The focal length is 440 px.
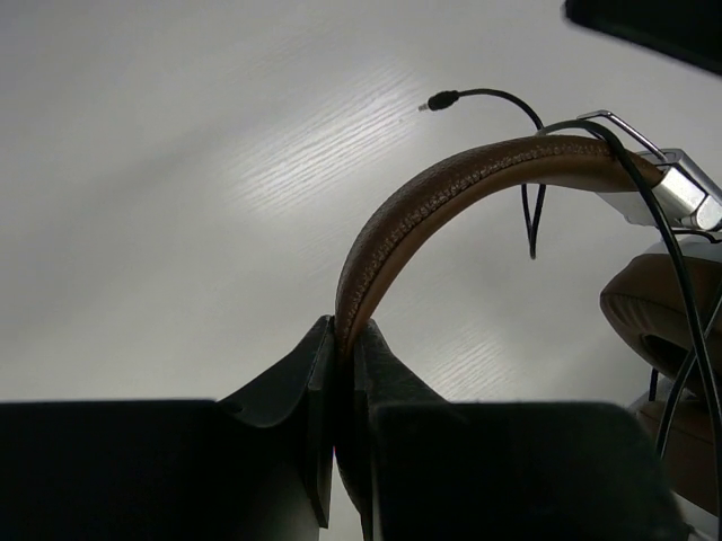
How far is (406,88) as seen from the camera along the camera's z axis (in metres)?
0.409

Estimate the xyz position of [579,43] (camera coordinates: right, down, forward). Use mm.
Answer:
(218, -237, 442)

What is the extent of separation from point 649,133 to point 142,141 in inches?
19.37

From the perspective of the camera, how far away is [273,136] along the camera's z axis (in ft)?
1.266

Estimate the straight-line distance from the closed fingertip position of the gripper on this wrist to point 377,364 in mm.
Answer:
51

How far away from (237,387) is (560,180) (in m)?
0.322

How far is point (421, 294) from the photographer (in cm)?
40.7

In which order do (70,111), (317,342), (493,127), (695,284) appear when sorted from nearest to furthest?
(317,342)
(695,284)
(70,111)
(493,127)

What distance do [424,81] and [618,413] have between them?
16.78 inches

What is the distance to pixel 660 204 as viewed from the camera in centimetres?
13.7

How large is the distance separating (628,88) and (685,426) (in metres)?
0.422

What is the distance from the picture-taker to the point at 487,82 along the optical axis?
0.423 m

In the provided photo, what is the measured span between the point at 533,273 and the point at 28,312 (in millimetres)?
440

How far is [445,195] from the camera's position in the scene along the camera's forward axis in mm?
116

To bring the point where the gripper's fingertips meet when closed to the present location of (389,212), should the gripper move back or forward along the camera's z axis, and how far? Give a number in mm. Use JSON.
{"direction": "back", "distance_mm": 28}

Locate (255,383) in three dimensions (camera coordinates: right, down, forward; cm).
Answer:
(-2.2, 2.2, 8.9)

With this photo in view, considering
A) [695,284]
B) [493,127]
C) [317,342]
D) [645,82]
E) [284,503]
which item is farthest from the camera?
[645,82]

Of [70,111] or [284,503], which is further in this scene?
[70,111]

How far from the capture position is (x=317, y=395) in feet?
0.271

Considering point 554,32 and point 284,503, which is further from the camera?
point 554,32

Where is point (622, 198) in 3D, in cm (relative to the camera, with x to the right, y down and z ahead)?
(8.3, -2.5, 14.0)

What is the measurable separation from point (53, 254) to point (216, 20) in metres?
0.240

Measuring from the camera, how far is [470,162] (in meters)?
0.120

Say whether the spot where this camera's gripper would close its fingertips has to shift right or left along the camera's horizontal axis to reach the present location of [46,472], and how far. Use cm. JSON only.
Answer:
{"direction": "left", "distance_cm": 1.7}

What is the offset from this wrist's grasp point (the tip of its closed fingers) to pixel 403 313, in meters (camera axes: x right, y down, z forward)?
(0.042, 0.018, 0.254)

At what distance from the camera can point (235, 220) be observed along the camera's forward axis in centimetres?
37.8

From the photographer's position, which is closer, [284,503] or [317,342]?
[284,503]
